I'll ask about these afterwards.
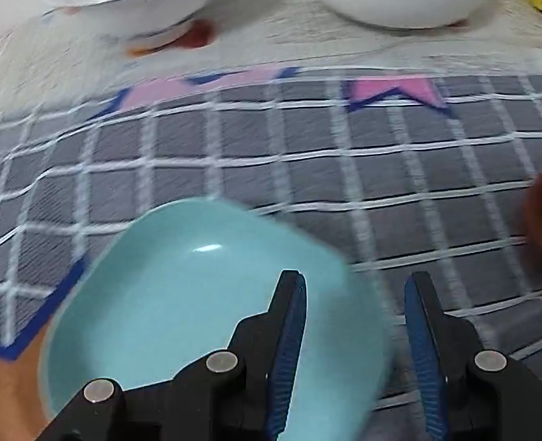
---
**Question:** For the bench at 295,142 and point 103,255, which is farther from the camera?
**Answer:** The more distant is the bench at 295,142.

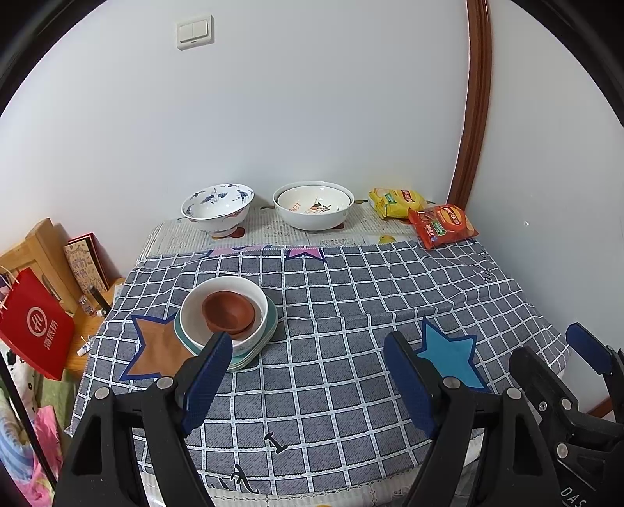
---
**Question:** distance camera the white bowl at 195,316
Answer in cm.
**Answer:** Close to 30.6 cm.

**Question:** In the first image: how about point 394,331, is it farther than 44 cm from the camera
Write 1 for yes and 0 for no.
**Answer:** 0

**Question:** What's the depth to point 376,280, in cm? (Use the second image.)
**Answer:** The depth is 44.5 cm.

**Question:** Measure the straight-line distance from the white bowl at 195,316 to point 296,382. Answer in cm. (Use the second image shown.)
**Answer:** ~16.8 cm

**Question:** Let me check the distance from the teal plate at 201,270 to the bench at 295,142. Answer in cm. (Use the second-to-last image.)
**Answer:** Around 10.6 cm, point to point.

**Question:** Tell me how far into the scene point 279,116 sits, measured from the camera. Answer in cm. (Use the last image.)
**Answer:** It's roughly 51.1 cm from the lens.

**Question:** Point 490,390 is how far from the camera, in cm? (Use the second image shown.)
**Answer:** Approximately 25.9 cm.

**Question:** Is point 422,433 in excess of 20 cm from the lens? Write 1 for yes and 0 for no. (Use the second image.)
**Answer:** 1

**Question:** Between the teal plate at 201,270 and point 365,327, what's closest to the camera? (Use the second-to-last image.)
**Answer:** Point 365,327 is nearer the lens.

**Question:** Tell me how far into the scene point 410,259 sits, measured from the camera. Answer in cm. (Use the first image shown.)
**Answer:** The camera is 21.9 cm from point 410,259.

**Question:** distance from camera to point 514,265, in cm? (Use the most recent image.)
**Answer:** Estimated at 52.7 cm.

